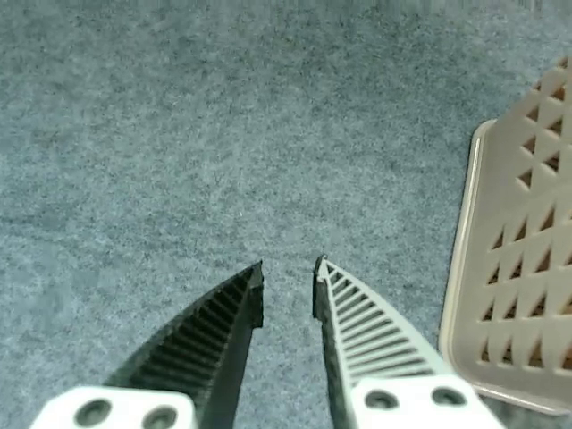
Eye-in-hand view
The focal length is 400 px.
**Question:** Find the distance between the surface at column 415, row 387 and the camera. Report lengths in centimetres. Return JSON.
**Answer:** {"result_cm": 7.4}

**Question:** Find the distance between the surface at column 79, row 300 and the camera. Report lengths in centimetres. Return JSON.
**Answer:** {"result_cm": 18.6}

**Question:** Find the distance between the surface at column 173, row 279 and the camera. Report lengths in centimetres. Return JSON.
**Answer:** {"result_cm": 19.1}

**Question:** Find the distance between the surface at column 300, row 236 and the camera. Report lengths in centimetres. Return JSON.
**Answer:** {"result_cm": 20.2}

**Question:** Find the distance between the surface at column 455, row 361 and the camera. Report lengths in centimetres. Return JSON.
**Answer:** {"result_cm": 18.4}

